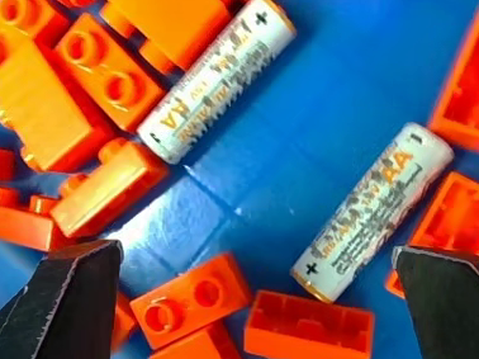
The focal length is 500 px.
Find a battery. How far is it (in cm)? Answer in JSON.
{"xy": [417, 156], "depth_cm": 11.8}
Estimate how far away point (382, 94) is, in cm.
12.6
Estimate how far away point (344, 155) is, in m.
0.130
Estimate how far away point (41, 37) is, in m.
0.137
